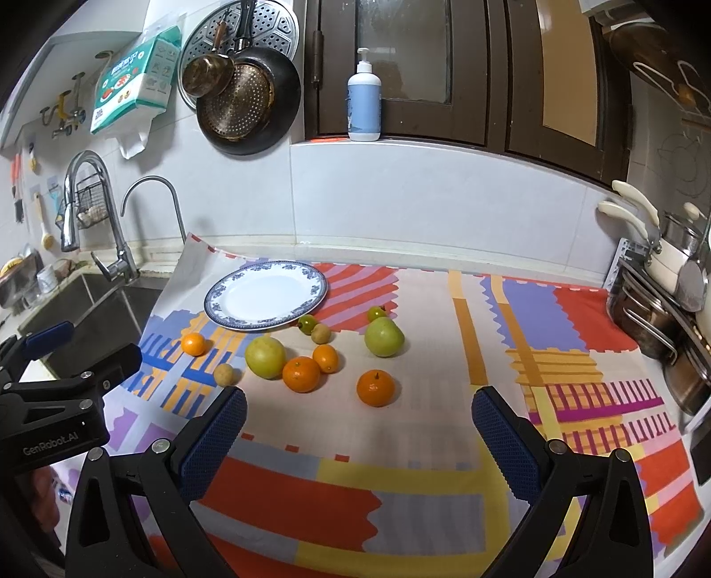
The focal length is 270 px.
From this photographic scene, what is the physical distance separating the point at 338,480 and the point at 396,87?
0.623 m

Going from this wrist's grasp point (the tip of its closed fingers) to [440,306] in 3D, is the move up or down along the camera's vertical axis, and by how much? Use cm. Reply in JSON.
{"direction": "up", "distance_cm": 3.6}

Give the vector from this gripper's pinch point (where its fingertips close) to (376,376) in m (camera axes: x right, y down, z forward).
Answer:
(0.016, 0.036, 0.145)

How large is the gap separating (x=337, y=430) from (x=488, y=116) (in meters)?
0.584

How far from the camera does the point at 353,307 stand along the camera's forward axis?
438 millimetres

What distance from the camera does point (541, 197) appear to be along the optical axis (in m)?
0.405

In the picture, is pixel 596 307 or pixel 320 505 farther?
pixel 596 307

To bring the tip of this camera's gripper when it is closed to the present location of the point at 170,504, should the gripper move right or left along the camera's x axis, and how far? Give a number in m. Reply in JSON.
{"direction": "left", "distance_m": 0.045}

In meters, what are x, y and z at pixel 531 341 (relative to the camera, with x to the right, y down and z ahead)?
(0.268, 0.055, 0.366)

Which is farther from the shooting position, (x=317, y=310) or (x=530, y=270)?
(x=530, y=270)

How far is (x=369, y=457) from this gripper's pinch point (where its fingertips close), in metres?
0.149

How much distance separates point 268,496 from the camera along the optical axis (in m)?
0.192

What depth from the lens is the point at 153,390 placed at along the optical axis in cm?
27.4

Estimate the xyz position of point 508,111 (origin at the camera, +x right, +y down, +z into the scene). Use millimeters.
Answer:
(292, -382, 379)

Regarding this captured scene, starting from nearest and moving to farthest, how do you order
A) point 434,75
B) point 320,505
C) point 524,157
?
point 320,505 < point 434,75 < point 524,157

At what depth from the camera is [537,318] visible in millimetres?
413

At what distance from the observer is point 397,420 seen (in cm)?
26.9

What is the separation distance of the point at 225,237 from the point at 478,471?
0.633 m

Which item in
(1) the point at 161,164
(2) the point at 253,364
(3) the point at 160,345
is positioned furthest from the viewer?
(1) the point at 161,164

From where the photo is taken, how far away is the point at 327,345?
32.6 centimetres

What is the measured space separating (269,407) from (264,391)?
0.025 meters

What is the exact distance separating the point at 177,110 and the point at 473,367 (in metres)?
0.756

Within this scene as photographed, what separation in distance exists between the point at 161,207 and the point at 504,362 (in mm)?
804

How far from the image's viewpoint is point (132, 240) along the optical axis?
0.606 meters

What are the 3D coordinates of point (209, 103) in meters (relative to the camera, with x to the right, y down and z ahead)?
(-0.277, -0.374, 0.346)

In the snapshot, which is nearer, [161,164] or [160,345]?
[160,345]

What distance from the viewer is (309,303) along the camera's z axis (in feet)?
1.380
